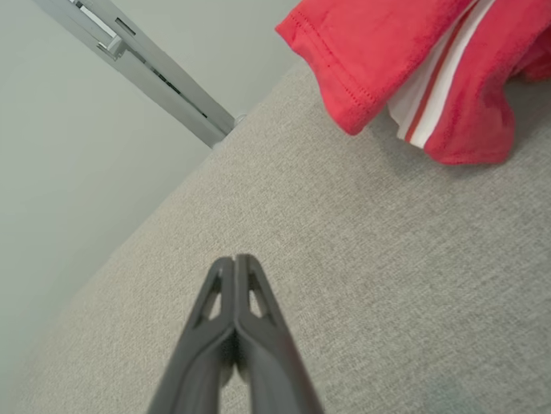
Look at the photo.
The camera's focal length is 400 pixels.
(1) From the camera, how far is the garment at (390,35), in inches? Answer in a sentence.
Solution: The garment at (390,35) sits about 7.1 inches away.
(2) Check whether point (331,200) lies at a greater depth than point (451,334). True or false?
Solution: True.
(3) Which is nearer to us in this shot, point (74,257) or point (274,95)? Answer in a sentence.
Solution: Point (274,95) is in front.
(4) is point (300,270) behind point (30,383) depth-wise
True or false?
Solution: False.
